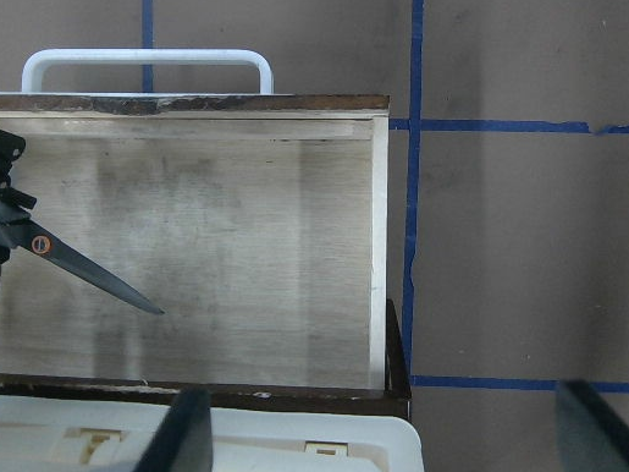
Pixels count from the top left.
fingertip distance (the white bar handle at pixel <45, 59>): 12.9 in
